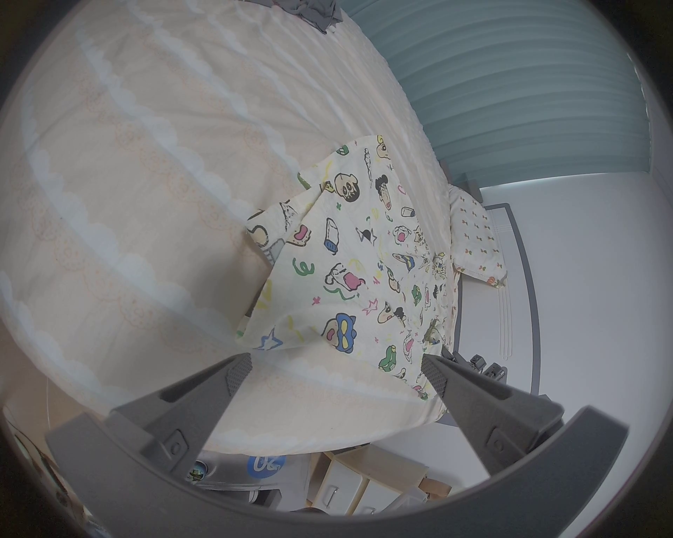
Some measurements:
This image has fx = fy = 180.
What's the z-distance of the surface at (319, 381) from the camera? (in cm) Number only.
16.4
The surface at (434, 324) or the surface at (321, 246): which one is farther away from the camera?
surface at (434, 324)
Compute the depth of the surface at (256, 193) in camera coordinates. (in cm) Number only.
13.4
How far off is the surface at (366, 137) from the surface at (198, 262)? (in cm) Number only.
29.3
